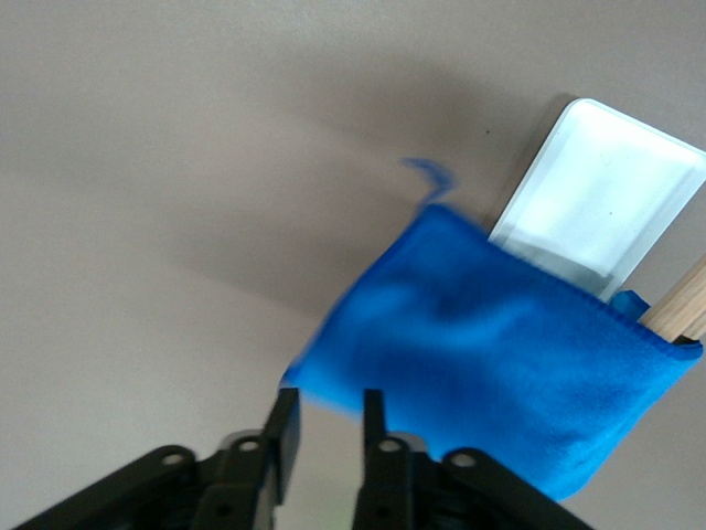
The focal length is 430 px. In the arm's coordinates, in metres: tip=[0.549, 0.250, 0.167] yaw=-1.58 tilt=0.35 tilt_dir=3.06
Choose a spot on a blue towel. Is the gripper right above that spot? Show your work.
Blue towel: pixel (491, 356)
Spot straight below the gripper: (348, 255)
Error right in the picture ≈ 0.089 m
Error up in the picture ≈ -0.034 m
Picture right, in the arm's axes = (cos(yaw), sin(yaw)) = (cos(-1.58), sin(-1.58)) = (-0.009, -1.000)
Picture up, in the arm's axes = (-sin(yaw), cos(yaw)) = (1.000, -0.009)
Move = error right · picture right + error up · picture up = 0.089 · (-0.009, -1.000) + (-0.034) · (1.000, -0.009) = (-0.035, -0.089) m
Goal = tip + move = (0.549, 0.250) + (-0.035, -0.089) = (0.514, 0.161) m
Length of the move = √((-0.035)² + (-0.089)²) = 0.096 m
Lined up (within 0.02 m)? 0.096 ≥ 0.02, so no
